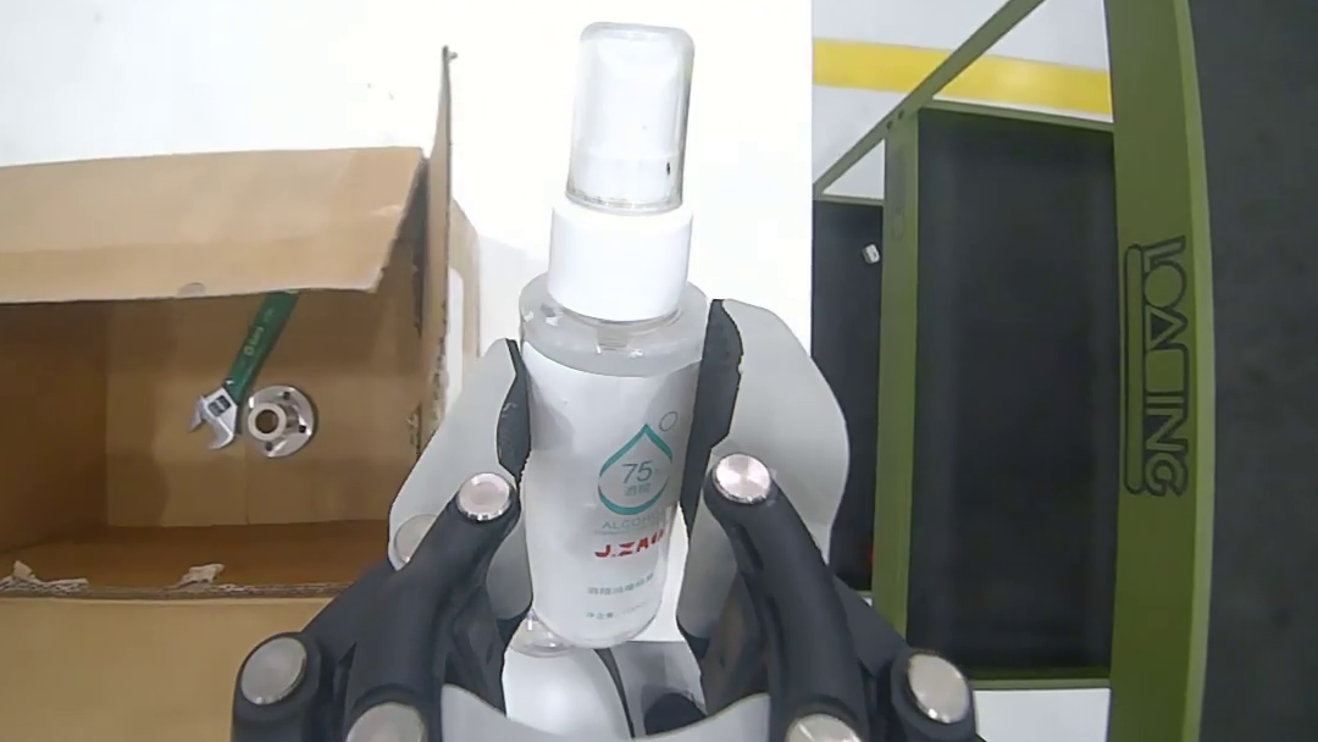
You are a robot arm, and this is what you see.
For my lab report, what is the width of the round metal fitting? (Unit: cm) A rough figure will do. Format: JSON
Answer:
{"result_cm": 6}
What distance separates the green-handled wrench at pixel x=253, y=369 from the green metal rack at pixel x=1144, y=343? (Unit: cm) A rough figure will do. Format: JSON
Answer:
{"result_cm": 63}
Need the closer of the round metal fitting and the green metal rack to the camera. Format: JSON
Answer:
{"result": "green metal rack"}
